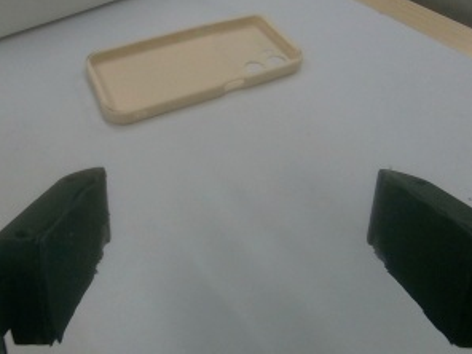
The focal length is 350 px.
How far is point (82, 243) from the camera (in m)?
0.080
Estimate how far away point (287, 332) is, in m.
0.166
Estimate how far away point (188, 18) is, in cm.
33.5
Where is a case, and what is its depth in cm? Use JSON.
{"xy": [193, 67], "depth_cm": 28.6}
